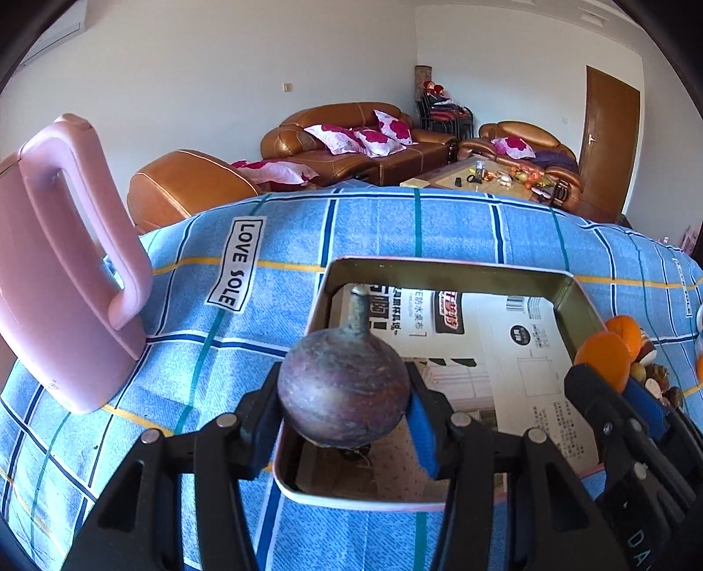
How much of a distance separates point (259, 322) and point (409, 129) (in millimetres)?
3292

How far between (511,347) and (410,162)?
2.313 metres

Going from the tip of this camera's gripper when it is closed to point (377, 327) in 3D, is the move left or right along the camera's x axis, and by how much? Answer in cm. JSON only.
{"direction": "right", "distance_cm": 2.4}

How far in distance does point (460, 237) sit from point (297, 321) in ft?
0.509

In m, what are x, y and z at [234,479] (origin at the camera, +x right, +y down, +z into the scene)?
(-0.029, 0.048, 0.056)

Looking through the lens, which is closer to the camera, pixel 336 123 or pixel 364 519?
pixel 364 519

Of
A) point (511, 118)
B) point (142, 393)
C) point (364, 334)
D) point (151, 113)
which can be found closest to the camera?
point (364, 334)

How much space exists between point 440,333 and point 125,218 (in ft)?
0.774

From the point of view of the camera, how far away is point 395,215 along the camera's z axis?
0.749 ft

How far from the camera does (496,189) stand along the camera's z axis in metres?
1.275

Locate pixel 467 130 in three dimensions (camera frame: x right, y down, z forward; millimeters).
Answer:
(1734, -2378, 2920)

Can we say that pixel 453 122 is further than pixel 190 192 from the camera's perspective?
Yes

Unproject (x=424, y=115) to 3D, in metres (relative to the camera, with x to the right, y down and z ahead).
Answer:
(1.120, -2.575, 2.979)

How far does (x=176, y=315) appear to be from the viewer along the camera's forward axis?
0.211 m

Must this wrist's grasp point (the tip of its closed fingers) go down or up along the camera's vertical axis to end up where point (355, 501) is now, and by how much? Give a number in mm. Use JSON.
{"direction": "down", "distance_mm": 39}

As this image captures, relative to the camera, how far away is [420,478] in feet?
0.383

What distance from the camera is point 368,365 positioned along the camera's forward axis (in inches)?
3.34

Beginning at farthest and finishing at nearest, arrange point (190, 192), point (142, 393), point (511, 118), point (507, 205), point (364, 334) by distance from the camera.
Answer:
1. point (511, 118)
2. point (190, 192)
3. point (507, 205)
4. point (142, 393)
5. point (364, 334)

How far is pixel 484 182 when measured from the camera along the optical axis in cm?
134.7

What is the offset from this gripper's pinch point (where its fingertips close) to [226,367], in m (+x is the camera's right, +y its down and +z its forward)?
(-0.079, 0.011, 0.037)

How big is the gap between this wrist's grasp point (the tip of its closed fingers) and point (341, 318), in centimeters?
6.8

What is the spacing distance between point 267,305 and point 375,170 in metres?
1.913

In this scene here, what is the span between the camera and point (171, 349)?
7.14 inches

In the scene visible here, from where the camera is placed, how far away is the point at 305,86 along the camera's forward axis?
77.52 inches

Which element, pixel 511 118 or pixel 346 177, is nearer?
pixel 346 177

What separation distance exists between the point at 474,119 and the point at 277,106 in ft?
9.250

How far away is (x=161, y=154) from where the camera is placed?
56.10 inches
